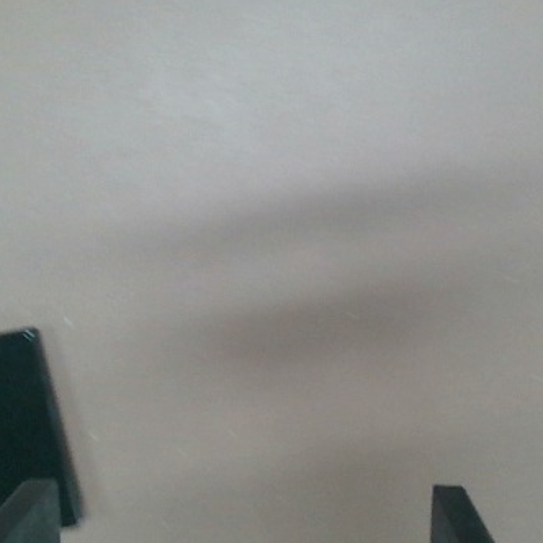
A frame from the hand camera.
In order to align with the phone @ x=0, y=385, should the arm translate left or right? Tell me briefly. Left.
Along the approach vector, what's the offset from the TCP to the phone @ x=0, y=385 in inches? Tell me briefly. 11.7 in in the pointing direction.
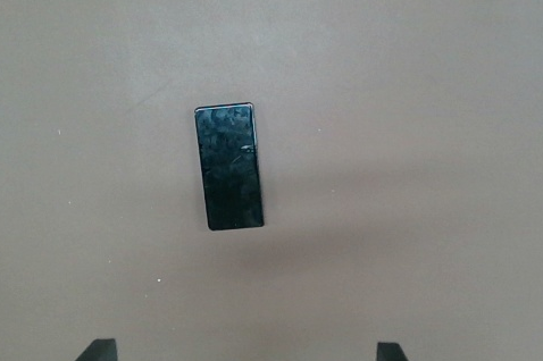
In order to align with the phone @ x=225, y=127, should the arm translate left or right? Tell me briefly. Left.
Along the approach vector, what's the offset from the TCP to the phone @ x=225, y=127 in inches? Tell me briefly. 15.5 in in the pointing direction.
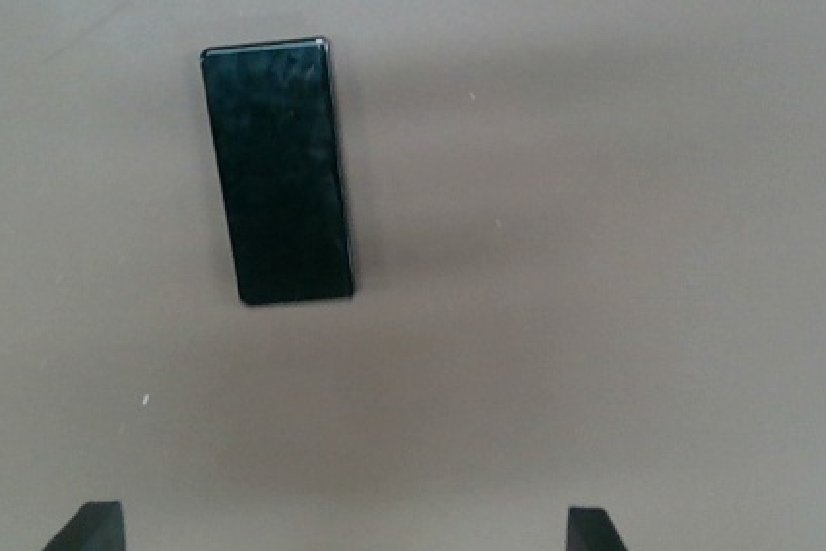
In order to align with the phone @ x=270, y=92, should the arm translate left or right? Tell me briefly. Left.
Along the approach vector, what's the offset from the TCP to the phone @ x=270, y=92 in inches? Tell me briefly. 10.9 in in the pointing direction.
